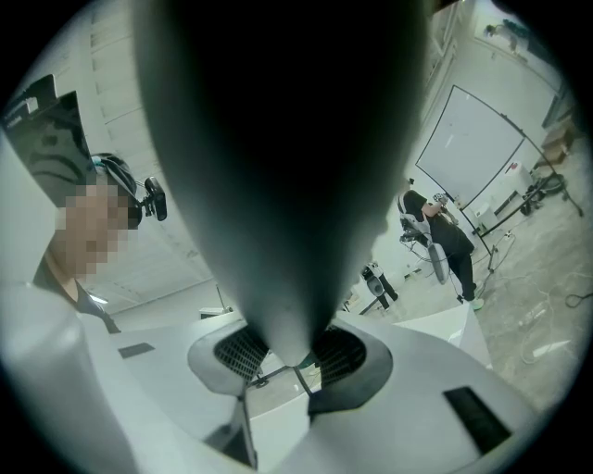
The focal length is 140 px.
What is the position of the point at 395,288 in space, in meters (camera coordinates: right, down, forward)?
(2.718, 1.365, 3.199)

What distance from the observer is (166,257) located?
195.9 cm

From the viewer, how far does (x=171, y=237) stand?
176.2 cm

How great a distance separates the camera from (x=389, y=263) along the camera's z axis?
3.782m

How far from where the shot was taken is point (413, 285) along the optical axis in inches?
102.21

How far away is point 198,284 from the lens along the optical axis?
2959mm

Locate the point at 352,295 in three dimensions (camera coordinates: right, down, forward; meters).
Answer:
(1.601, 1.601, 3.559)

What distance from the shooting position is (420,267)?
2533 millimetres

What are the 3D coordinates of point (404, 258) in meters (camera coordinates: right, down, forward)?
(3.080, 0.582, 3.327)

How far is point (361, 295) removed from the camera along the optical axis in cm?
359.1

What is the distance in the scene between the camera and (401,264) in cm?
342.7

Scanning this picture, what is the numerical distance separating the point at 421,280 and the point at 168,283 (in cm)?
577.6

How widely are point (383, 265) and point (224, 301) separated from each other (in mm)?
4636

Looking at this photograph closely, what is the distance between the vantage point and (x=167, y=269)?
2170 millimetres
